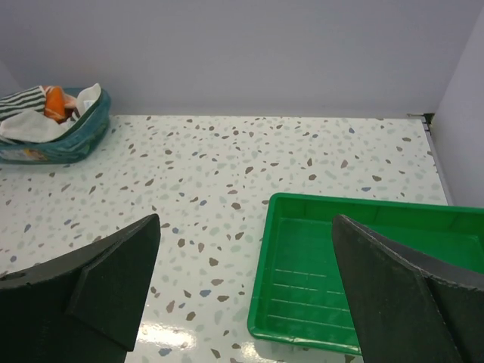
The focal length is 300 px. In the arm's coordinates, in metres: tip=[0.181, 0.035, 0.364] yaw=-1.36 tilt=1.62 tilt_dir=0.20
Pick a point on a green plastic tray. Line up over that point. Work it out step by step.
Green plastic tray: at (298, 304)
Going straight down, the gripper lands: below the image
Error right in the image ≈ 0.036 m
Error up in the image ≈ 0.088 m
Image right, in the arm's axes = (cos(yaw), sin(yaw)) = (cos(-1.36), sin(-1.36)) = (0.209, -0.978)
Image up, in the arm's axes = (-sin(yaw), cos(yaw)) = (0.978, 0.209)
Move = error right × image right + error up × image up = 0.036 × (0.209, -0.978) + 0.088 × (0.978, 0.209) = (0.094, -0.017) m
Goal = tip + move = (0.181, 0.035) + (0.094, -0.017) = (0.275, 0.018) m
Distance to move = √(0.094² + (-0.017)²) = 0.096 m
Lined up before moving (within 0.02 m)? 0.096 ≥ 0.02, so no
